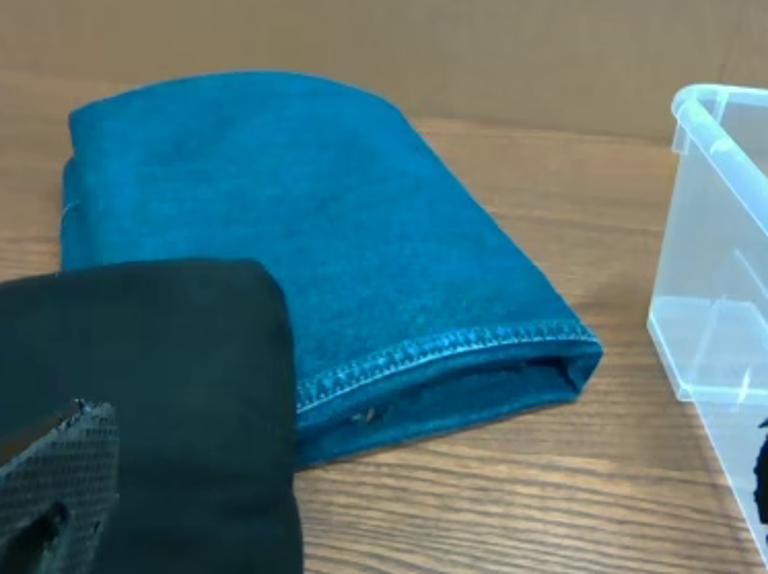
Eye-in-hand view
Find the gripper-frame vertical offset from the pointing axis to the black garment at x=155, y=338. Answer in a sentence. The TCP, moving up or down in gripper coordinates to center on the black garment at x=155, y=338, needs to go 0.070 metres down.
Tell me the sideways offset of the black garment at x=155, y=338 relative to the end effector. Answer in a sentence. The arm's lateral step to align the jaws with the black garment at x=155, y=338 is 0.096 metres to the left.
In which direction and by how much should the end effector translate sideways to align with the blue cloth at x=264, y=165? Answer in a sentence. The horizontal offset in the image from the tool tip to the blue cloth is 0.099 metres to the left.
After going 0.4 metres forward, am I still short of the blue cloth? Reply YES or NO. NO.
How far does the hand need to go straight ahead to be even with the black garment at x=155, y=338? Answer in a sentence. The gripper's remaining advance to be level with the black garment at x=155, y=338 is 0.115 metres.
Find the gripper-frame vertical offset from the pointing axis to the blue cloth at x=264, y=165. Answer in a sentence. The up/down move of the end effector in its own frame that lines it up with the blue cloth at x=264, y=165 is 0.077 metres down.
